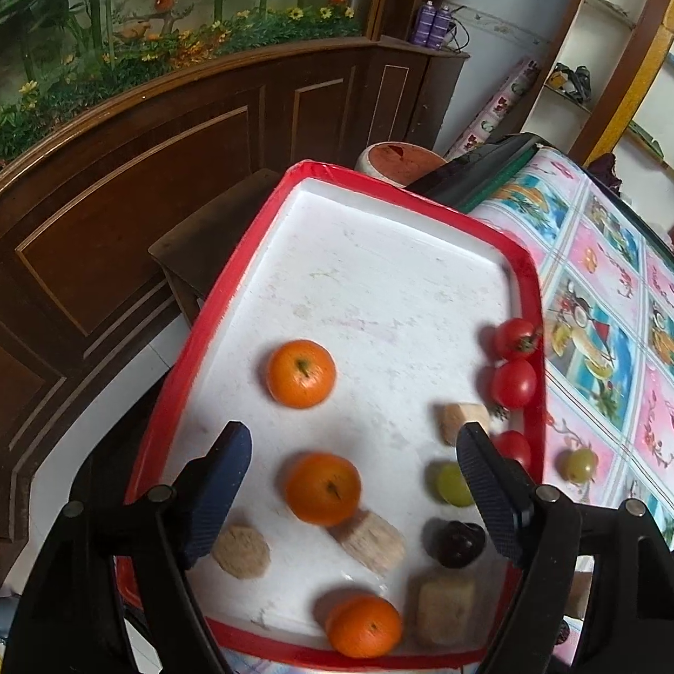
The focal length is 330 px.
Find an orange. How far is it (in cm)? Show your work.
Position in the image: (302, 372)
Endpoints: (301, 339), (301, 408)
Size in the image = 408 − 339 = 69 px
Physical size ≈ 3.3 cm
Depth = focal length × physical size / size in the image = 330 × 3.3 / 69 = 15.8 cm
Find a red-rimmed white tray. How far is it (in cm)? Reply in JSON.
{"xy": [350, 263], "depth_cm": 22.1}
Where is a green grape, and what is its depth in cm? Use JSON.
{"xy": [452, 487], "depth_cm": 15.1}
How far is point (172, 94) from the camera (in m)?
0.48
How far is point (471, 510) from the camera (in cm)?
16.4
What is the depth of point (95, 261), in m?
0.60
